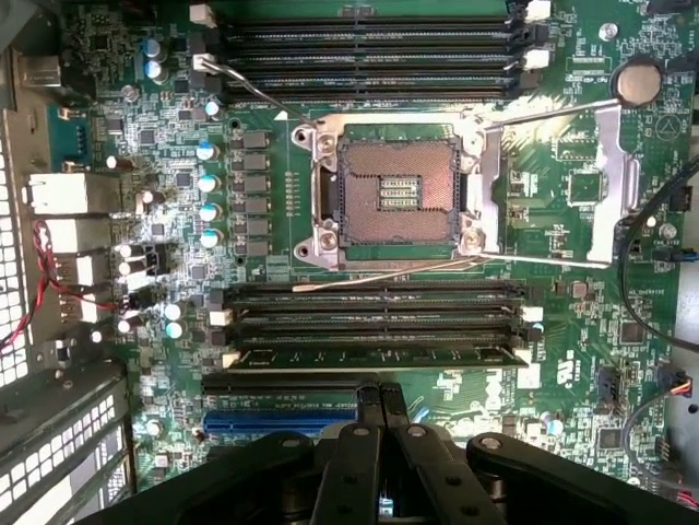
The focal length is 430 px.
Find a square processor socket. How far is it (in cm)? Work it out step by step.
Pixel: (399, 186)
Edge pixels: (340, 193), (458, 191)
Span in the image = √((458 − 340)² + (193 − 191)²) = 118 px
True span ≈ 5.7 cm
Depth = focal length × true span ÷ span in the image = 430 × 5.7 ÷ 118 = 20.8 cm
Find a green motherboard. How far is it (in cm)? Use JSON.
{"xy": [532, 391], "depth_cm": 22.2}
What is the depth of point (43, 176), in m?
0.181
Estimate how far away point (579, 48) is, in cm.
20.0
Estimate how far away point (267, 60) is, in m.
0.201
